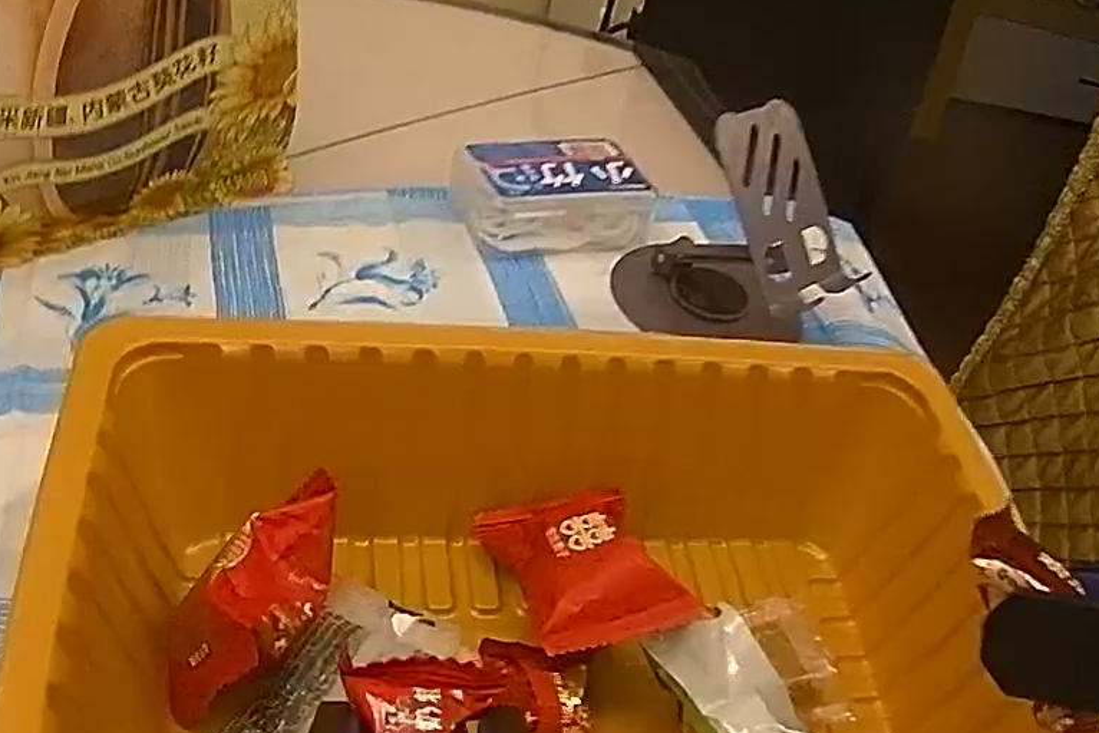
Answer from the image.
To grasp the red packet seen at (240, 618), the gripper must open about 0.029 metres.
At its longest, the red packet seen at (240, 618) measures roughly 0.074 metres.
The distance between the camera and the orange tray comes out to 0.343 metres.
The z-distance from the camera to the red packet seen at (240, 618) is 0.267 metres.
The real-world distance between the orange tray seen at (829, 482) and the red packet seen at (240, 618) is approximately 0.201 metres.
